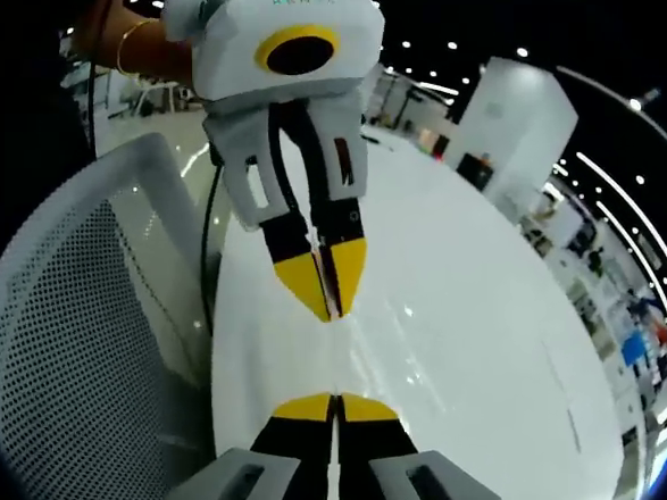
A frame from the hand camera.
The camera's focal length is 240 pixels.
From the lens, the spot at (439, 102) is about 443.3 centimetres away.
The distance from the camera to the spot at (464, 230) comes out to 59.3 centimetres.
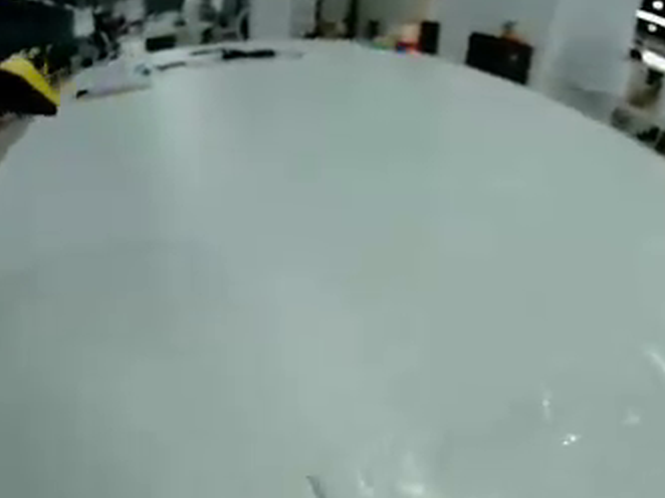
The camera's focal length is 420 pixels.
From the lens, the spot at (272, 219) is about 27.8 centimetres away.
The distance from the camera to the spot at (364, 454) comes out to 13.9 centimetres.
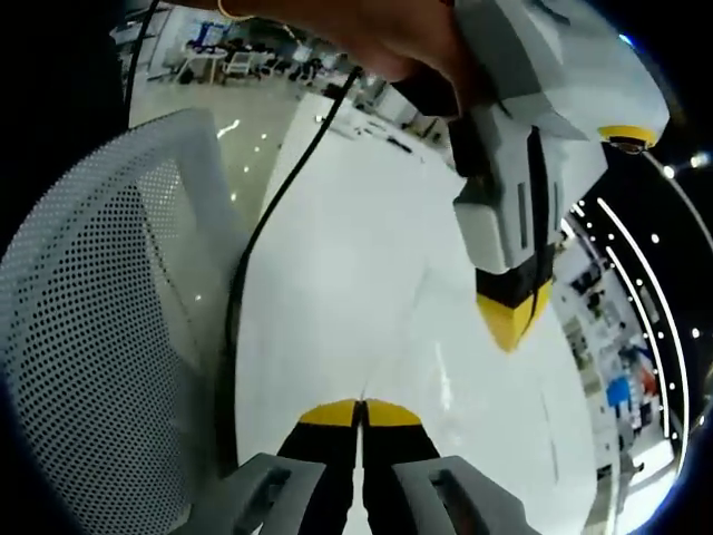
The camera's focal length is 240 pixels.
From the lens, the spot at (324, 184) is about 40.2 centimetres away.
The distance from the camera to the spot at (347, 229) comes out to 35.1 centimetres.
